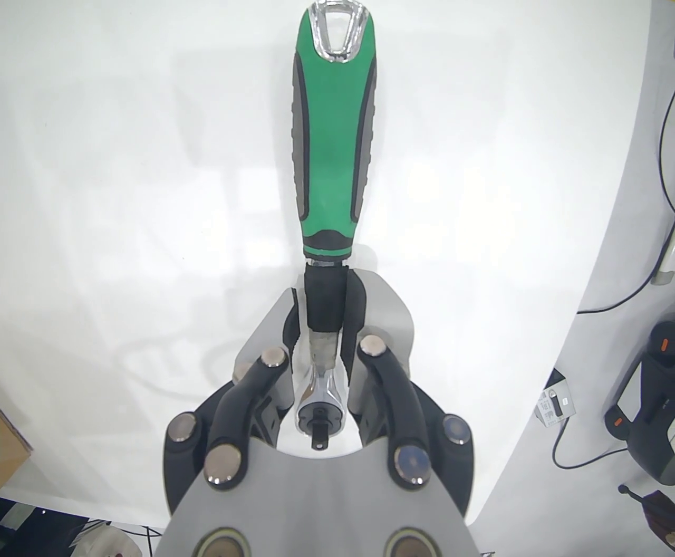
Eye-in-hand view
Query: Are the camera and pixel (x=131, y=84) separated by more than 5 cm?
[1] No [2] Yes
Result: 2
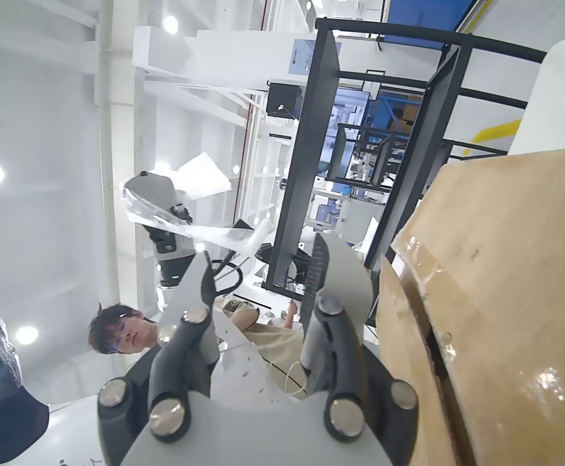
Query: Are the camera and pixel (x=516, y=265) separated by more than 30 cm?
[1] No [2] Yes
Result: 1
